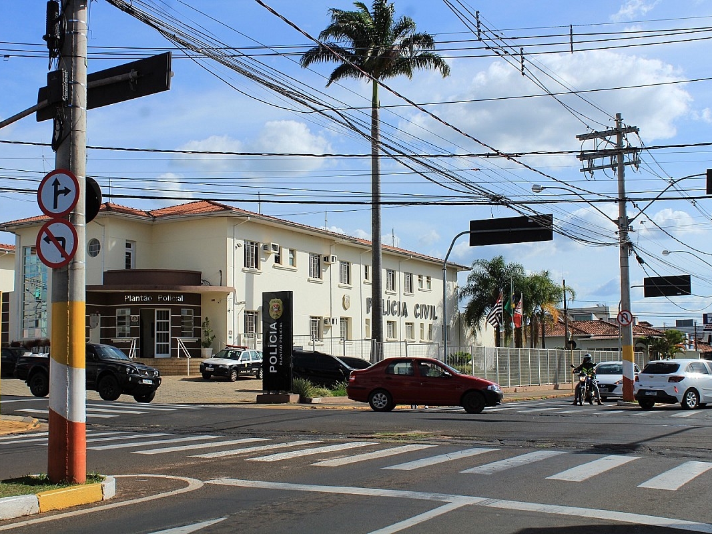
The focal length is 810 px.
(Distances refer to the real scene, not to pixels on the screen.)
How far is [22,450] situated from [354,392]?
33.8 ft

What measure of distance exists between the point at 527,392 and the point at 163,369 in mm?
16596

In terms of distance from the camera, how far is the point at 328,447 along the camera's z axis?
12.6 meters

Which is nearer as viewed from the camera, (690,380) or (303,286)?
(690,380)

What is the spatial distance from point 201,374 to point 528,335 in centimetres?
3025

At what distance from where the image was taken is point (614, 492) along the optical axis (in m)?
8.60

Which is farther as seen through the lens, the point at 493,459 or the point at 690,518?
the point at 493,459

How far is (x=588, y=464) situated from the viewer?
420 inches

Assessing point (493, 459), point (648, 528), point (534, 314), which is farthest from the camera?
point (534, 314)

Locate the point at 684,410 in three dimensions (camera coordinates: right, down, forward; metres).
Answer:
(9.24, 4.05, 23.00)

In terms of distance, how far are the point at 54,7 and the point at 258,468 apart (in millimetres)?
6040

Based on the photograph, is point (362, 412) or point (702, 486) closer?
point (702, 486)

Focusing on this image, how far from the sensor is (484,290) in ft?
186

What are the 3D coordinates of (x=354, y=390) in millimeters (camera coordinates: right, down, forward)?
(-37, 3335, 21832)

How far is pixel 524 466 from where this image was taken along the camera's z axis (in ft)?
34.4

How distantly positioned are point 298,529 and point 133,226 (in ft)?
120

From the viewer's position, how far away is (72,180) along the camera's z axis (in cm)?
837

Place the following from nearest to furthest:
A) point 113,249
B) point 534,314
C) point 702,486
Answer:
1. point 702,486
2. point 113,249
3. point 534,314

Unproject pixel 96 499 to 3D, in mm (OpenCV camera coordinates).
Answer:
(-2605, 2334, 8082)

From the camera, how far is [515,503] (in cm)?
793

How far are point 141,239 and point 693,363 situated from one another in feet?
91.1

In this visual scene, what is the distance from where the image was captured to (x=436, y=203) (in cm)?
2482

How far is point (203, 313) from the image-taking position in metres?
39.5
